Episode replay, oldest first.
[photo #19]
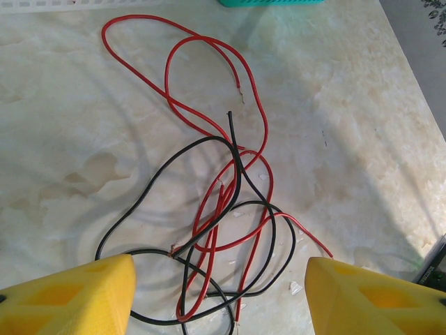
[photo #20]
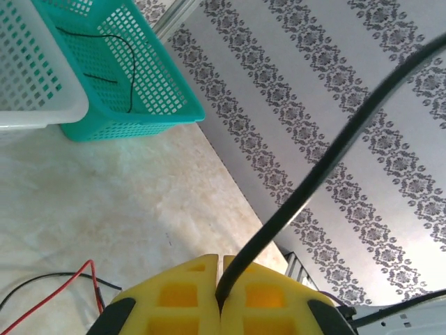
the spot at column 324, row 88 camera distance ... 25.7 in
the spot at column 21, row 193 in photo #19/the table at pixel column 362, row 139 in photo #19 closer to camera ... The spot at column 21, row 193 in photo #19
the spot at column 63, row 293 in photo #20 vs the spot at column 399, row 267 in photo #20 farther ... The spot at column 399, row 267 in photo #20
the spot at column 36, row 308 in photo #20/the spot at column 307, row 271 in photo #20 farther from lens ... The spot at column 307, row 271 in photo #20
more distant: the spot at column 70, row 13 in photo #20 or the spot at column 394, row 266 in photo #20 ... The spot at column 394, row 266 in photo #20
